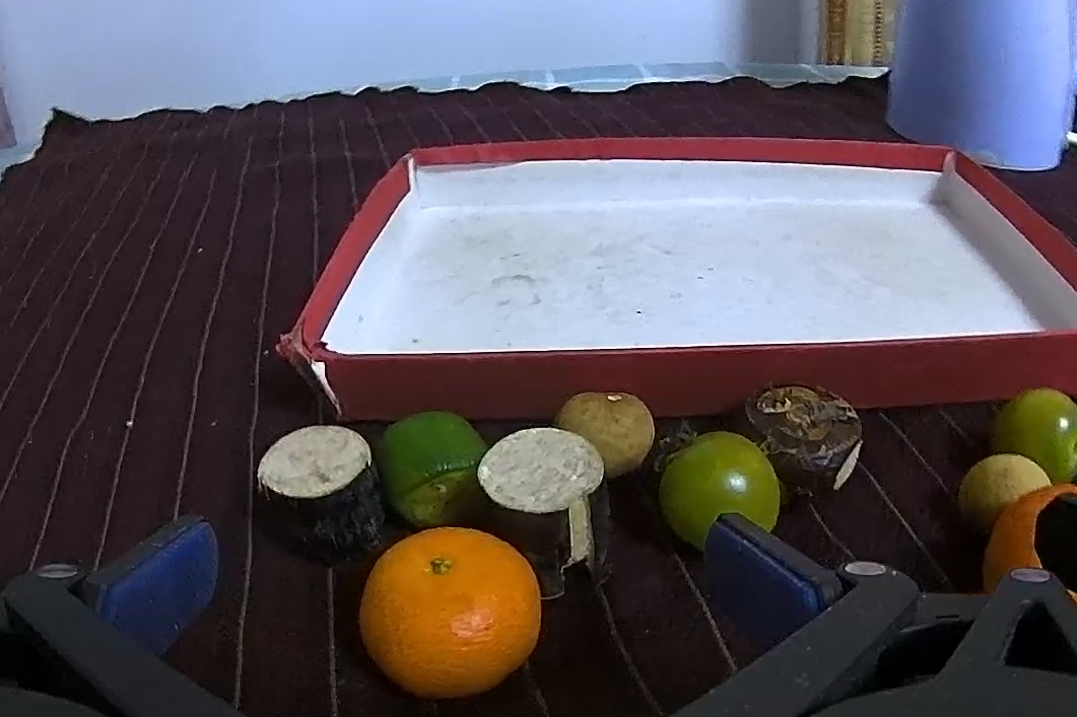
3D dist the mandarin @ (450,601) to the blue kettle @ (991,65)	51.1 cm
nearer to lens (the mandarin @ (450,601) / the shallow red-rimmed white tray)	the mandarin
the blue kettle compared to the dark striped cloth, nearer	the dark striped cloth
